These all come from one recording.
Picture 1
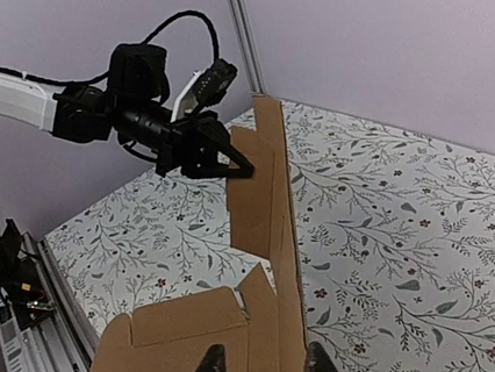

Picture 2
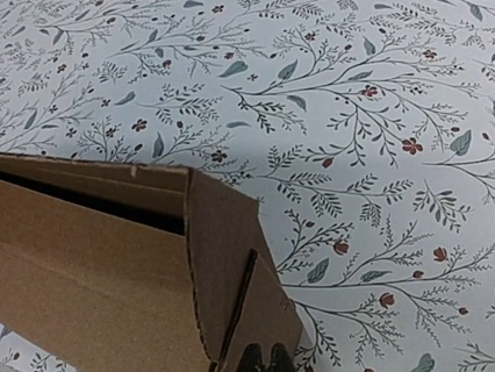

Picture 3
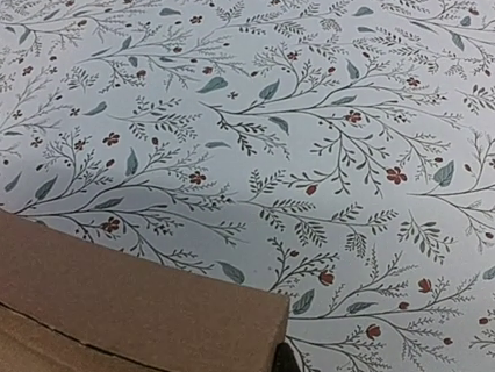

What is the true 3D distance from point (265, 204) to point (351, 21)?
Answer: Close to 27.5 centimeters.
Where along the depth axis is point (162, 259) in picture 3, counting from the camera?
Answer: Close to 31.8 centimeters.
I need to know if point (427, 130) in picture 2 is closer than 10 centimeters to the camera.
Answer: No.
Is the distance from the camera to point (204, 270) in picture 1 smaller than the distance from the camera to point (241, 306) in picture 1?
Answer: No.
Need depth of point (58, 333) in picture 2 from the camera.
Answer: I'd estimate 13.1 centimeters.
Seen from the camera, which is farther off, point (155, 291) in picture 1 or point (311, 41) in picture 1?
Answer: Point (311, 41) in picture 1, by depth.
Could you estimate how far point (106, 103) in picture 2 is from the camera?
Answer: Depth: 44.3 centimeters.
